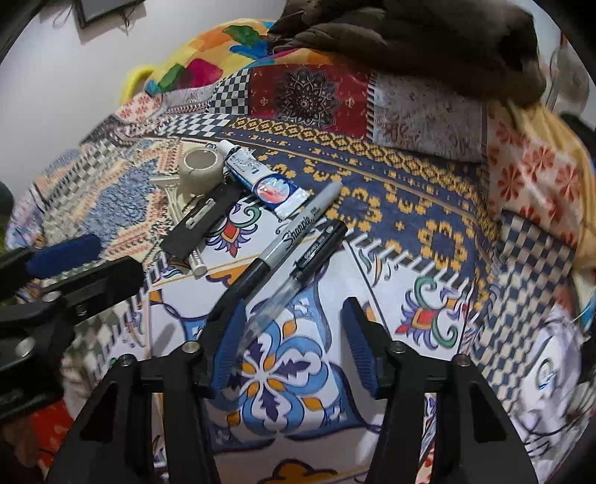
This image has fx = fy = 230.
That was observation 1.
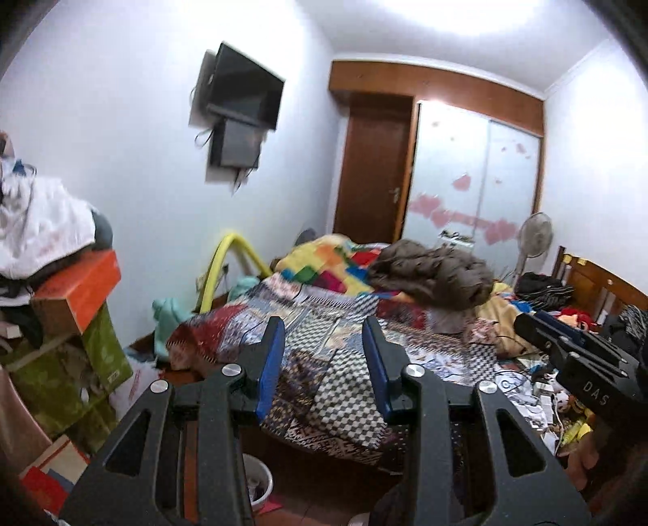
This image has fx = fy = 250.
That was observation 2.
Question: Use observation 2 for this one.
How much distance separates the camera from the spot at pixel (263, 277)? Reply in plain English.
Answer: Approximately 2.056 m.

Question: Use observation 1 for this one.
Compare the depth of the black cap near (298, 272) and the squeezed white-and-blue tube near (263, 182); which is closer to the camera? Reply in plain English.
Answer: The black cap, by the look of it.

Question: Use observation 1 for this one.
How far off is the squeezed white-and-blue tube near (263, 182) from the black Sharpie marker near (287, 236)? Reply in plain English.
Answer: Estimated: 0.054 m.

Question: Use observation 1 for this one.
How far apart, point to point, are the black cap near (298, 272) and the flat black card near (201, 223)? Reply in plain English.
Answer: ~0.077 m

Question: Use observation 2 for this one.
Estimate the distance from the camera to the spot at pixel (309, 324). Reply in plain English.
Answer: The depth is 0.809 m.

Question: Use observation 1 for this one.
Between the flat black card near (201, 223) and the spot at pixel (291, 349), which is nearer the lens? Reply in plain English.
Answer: The spot at pixel (291, 349) sits closer.

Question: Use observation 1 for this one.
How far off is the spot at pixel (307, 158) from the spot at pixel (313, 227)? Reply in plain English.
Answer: Approximately 0.078 m.

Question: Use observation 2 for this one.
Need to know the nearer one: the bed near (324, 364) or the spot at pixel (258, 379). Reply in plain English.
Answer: It's the spot at pixel (258, 379).

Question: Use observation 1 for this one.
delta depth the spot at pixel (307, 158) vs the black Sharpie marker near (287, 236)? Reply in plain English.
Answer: By about 0.052 m.

